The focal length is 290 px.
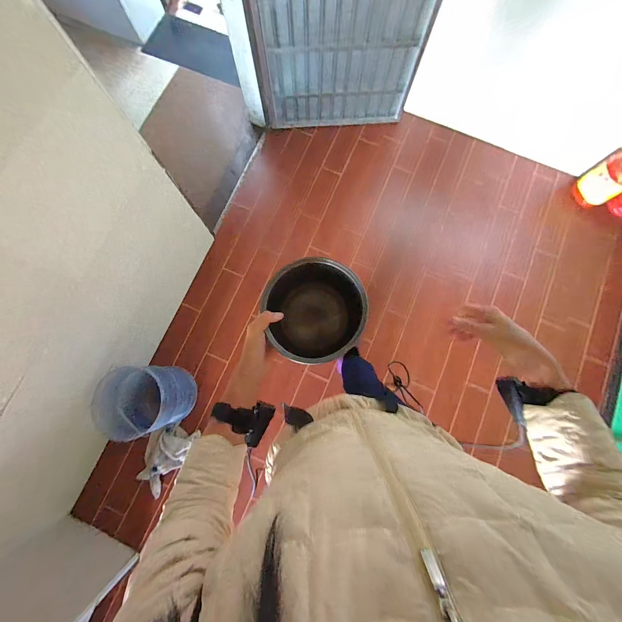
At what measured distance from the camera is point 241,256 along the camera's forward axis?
62.46 inches

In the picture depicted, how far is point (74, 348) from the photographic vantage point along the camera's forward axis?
3.300ft

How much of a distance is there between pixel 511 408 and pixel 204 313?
1442 mm

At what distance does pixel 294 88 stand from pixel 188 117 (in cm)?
88.0

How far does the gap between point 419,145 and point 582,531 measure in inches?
78.73

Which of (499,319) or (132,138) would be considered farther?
(132,138)

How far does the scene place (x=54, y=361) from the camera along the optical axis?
952 mm

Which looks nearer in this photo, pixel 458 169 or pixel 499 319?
pixel 499 319

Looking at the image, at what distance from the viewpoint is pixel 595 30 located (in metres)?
1.400

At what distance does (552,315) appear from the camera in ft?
5.361

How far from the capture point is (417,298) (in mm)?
1585

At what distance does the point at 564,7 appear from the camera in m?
1.441

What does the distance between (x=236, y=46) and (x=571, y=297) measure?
2231 mm

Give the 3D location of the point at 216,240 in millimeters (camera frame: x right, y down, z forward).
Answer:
(-525, -395, 1591)

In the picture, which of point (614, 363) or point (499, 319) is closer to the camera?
point (499, 319)

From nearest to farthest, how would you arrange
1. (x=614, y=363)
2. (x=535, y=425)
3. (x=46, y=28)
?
1. (x=535, y=425)
2. (x=46, y=28)
3. (x=614, y=363)

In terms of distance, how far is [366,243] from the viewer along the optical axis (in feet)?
5.229

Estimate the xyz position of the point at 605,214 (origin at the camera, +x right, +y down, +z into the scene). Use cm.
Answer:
(177.2, -58.3, 171.7)

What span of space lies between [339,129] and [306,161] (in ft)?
0.997

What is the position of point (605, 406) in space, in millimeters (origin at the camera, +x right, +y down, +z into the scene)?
(1581, 511, 1534)

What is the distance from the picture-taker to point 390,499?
20.1 centimetres

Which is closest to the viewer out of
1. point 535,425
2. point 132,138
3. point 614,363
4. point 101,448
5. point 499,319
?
point 535,425

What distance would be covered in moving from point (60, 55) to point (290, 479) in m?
0.958
